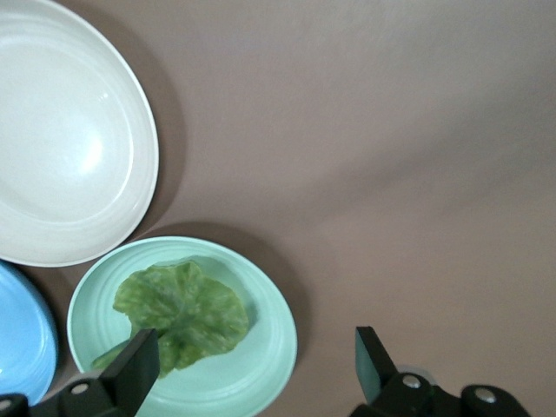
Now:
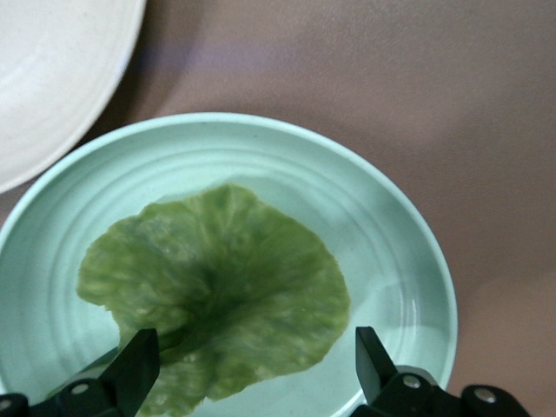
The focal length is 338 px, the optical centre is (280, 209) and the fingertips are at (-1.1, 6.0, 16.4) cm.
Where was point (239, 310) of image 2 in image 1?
[193, 321]
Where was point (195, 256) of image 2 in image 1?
[172, 292]
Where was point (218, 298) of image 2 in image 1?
[182, 314]
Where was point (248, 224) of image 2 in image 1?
[196, 282]
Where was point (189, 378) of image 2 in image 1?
[166, 355]
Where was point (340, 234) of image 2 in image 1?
[244, 286]
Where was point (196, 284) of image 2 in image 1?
[172, 306]
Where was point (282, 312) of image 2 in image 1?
[214, 323]
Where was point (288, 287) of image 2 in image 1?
[215, 310]
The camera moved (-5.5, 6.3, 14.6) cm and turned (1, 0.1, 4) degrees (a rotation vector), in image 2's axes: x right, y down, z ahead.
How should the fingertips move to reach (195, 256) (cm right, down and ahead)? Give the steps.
Same point in image 1: (172, 292)
Lens distortion: small
Without the rotation = (172, 292) rotated by (-1, -0.1, -4) degrees = (177, 306)
Disparity in y = 306 − 256 = 50 px
Pixels from centre = 306 − 209 = 97 px
Depth = (focal length × move down − pixels from centre × move ahead) ÷ disparity = (338 × 6.3 − 97 × 14.6) ÷ 50 = (2129.4 − 1416.2) ÷ 50 = 713.2 ÷ 50 = 14.3 cm
Right of the camera = (x − centre x) × depth ÷ focal length = (195 − 280) × 14.3 ÷ 338 = -3.6 cm
Down from the camera = (y − centre y) × depth ÷ focal length = (256 − 209) × 14.3 ÷ 338 = 2.0 cm
Offset = (right, down, depth) − fingertips = (-3.6, 2.0, 14.3) − (-1.1, 6.0, 16.4) = (-2.5, -4.0, -2.1) cm
If I closed now, would that point be between the fingertips? no
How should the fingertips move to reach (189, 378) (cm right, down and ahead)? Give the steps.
Same point in image 1: (166, 355)
Lens distortion: small, but the parallax is too slight for a reliable depth
Estimated depth ≈ 14.8 cm
Right of the camera = (x − centre x) × depth ÷ focal length = (189 − 280) × 14.8 ÷ 338 = -4.0 cm
Down from the camera = (y − centre y) × depth ÷ focal length = (378 − 209) × 14.8 ÷ 338 = 7.4 cm
Offset = (right, down, depth) − fingertips = (-4.0, 7.4, 14.8) − (-1.1, 6.0, 16.4) = (-2.9, 1.4, -1.6) cm
If I closed now, would that point be between the fingertips? maybe
